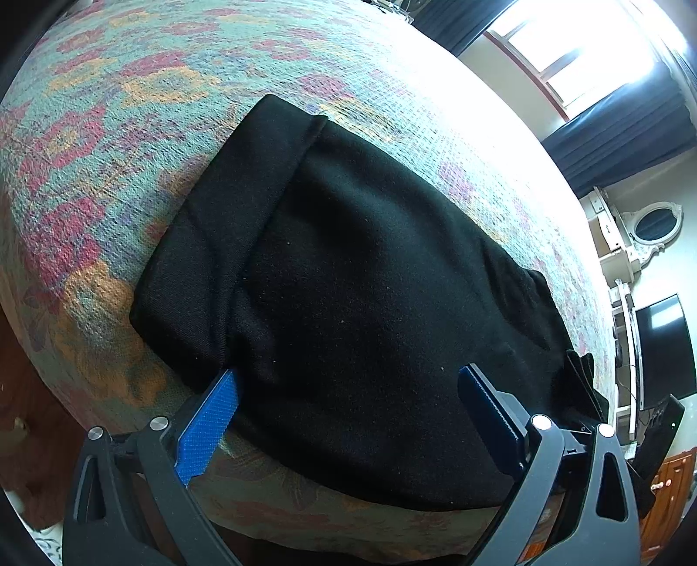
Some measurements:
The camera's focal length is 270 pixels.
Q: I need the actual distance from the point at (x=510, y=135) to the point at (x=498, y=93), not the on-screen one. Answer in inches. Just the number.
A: 99.4
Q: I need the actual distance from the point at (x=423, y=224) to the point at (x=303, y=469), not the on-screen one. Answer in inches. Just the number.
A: 5.6
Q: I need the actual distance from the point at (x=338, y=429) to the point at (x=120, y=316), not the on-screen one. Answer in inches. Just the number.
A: 4.2
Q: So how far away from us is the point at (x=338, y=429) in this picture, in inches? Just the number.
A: 4.1
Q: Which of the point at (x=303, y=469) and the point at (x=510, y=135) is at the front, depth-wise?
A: point at (x=303, y=469)
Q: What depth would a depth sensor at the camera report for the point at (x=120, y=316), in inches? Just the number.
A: 3.3
